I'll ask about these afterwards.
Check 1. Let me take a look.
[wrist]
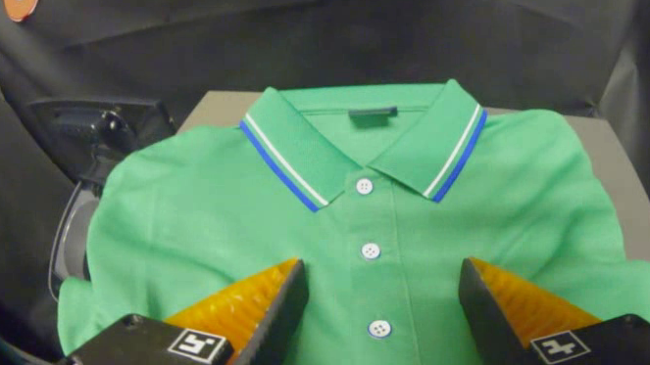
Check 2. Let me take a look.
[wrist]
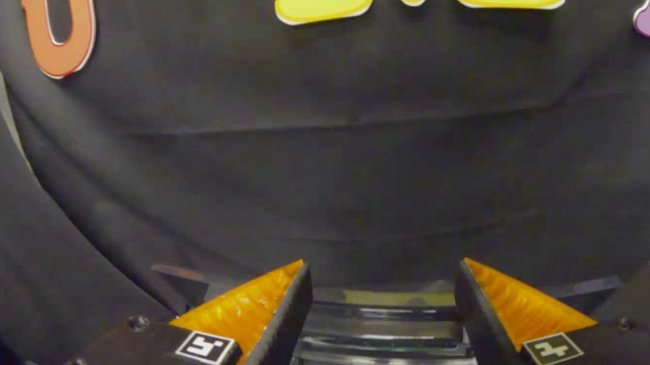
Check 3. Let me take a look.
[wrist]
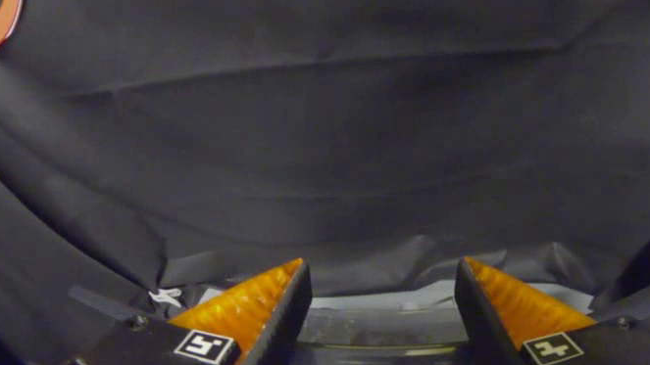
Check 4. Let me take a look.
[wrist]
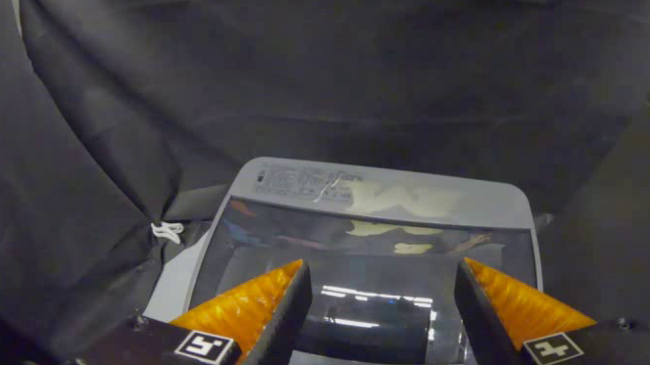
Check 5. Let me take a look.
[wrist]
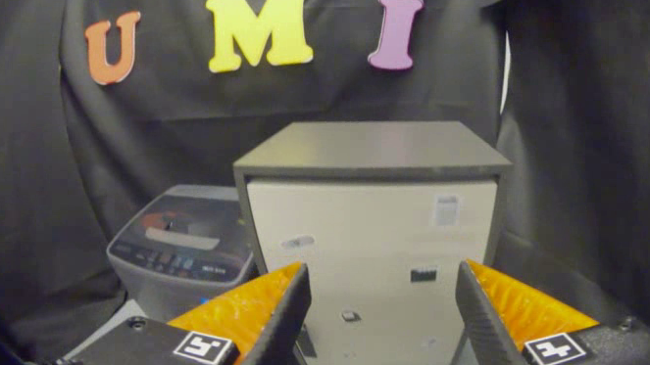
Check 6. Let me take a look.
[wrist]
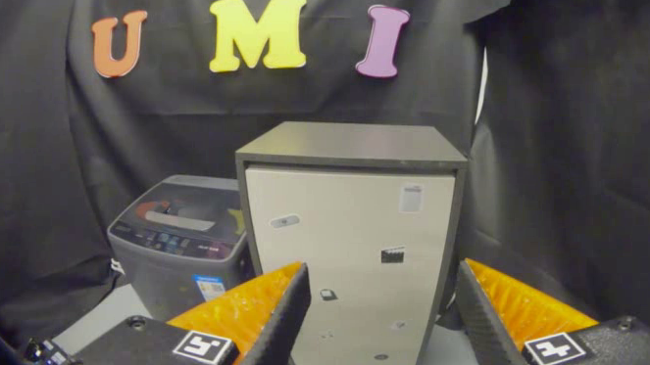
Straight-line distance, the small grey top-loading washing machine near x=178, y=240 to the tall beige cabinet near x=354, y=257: 41.6 cm.
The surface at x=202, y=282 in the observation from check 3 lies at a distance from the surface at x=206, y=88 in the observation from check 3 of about 85.7 cm.
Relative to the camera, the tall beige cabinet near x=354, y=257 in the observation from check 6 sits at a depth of 55.6 cm.
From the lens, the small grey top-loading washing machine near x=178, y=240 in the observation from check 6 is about 67.5 cm away.
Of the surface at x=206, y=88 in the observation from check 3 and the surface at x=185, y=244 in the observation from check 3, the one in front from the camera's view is the surface at x=206, y=88 in the observation from check 3.
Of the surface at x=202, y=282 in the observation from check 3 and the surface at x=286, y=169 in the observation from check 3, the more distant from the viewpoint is the surface at x=202, y=282 in the observation from check 3.
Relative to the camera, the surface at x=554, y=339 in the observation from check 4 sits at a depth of 6.5 cm.
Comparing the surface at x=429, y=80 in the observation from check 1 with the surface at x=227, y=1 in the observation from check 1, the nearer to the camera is the surface at x=227, y=1 in the observation from check 1.
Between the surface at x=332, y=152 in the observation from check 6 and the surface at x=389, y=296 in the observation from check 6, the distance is 35.0 cm.
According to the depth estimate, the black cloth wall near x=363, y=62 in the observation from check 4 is 51.5 cm from the camera.
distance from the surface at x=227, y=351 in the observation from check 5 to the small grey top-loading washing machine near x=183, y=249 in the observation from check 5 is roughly 62.4 cm
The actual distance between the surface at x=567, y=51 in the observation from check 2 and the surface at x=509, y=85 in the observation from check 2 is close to 10.7 cm.
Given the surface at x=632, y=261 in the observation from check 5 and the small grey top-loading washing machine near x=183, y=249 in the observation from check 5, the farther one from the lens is the small grey top-loading washing machine near x=183, y=249 in the observation from check 5.
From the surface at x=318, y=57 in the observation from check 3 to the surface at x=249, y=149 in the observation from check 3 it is 19.5 cm.
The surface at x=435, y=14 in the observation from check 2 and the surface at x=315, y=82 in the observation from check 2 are 18.0 cm apart.
